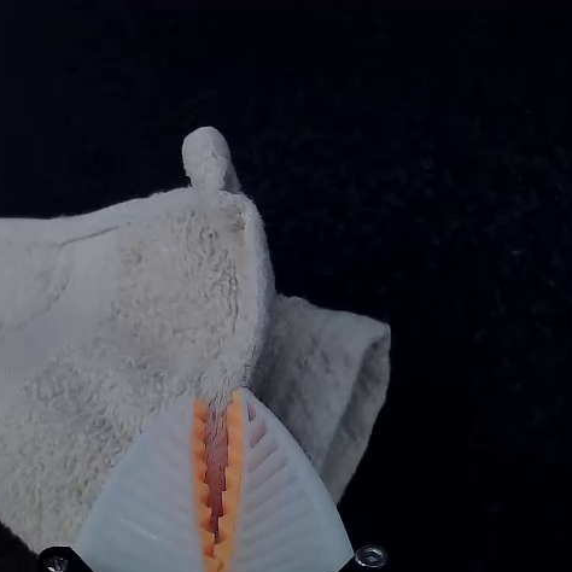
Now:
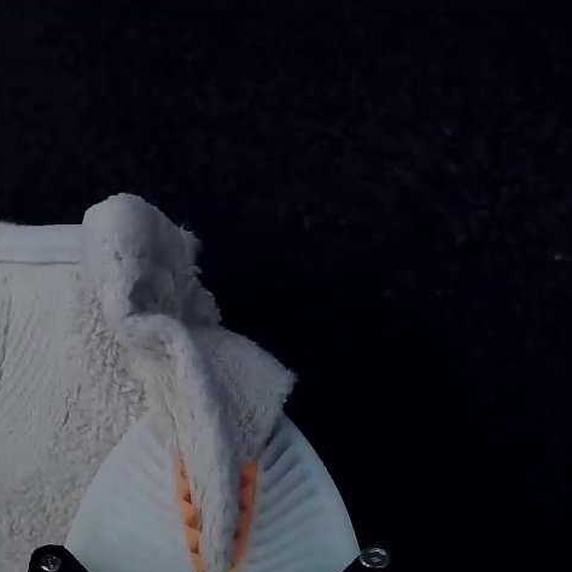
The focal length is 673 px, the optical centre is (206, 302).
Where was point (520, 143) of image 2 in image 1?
[484, 168]
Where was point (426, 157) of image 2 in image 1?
[411, 184]
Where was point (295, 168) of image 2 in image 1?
[311, 198]
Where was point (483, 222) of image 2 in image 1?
[455, 230]
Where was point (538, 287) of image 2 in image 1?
[500, 276]
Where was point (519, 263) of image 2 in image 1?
[484, 259]
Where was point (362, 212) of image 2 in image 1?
[362, 229]
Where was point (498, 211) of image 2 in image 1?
[467, 221]
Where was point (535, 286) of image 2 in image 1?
[497, 275]
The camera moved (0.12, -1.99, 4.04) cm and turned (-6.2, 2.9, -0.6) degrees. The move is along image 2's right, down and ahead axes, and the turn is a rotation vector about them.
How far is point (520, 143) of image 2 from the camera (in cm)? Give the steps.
In image 1: (484, 168)
Lens distortion: too large to triangulate
Estimated depth ≈ 12.3 cm
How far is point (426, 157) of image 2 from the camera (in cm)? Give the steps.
In image 1: (411, 184)
Lens distortion: too large to triangulate
Estimated depth ≈ 13.1 cm
